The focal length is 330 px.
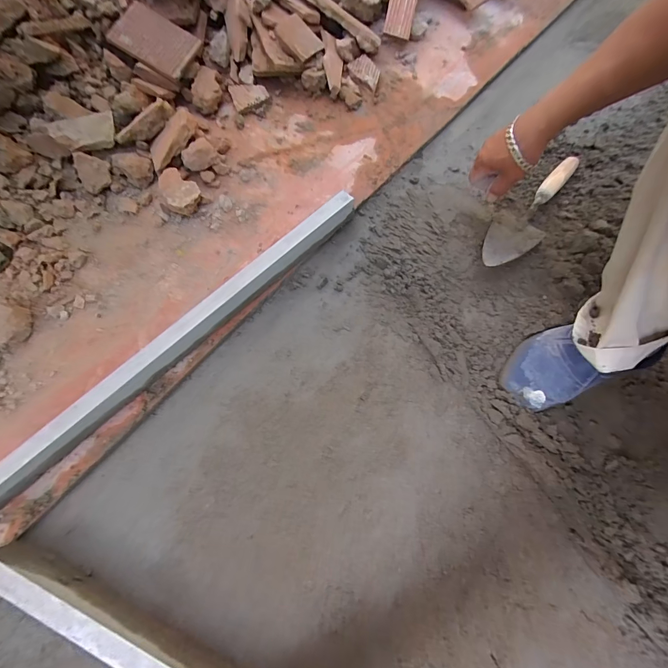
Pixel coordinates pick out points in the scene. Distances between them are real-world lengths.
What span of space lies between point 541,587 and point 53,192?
0.99m

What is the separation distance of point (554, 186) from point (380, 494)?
0.58 metres

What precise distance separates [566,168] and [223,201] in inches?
24.79

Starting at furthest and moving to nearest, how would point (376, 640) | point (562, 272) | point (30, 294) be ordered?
point (30, 294) > point (562, 272) > point (376, 640)

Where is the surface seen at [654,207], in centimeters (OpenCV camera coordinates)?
(25.9, -10.2, 24.7)

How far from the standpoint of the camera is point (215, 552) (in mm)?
472

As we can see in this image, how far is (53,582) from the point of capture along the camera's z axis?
0.45m

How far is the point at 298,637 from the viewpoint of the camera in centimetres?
43.6

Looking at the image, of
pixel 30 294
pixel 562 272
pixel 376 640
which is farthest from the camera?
pixel 30 294

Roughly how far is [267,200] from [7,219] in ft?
1.48

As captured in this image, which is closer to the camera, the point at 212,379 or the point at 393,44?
the point at 212,379

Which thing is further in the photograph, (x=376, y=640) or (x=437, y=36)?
(x=437, y=36)

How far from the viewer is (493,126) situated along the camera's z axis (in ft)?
2.15

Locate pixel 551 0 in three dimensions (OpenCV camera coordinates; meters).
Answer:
(0.549, -0.839, 0.754)

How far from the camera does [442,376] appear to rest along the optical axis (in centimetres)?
50.5

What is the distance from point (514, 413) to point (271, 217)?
0.51m

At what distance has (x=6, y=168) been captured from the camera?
59.1cm

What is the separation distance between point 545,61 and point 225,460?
1058mm

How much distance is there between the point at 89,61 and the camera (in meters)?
0.65

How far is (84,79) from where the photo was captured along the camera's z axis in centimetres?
63.4

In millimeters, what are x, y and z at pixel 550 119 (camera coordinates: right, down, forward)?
(268, -266, 379)

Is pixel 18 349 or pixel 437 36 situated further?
pixel 437 36

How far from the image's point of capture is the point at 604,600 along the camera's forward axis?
0.42 metres
